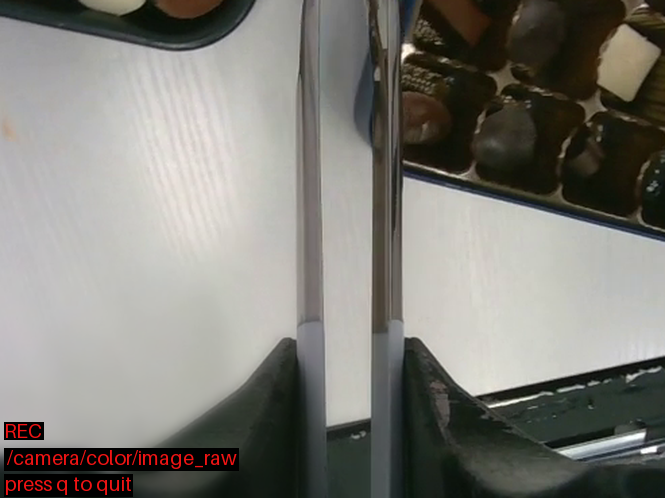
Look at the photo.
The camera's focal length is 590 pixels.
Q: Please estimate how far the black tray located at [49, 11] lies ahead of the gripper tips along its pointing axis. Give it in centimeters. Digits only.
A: 15.1
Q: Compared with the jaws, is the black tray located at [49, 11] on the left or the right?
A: left
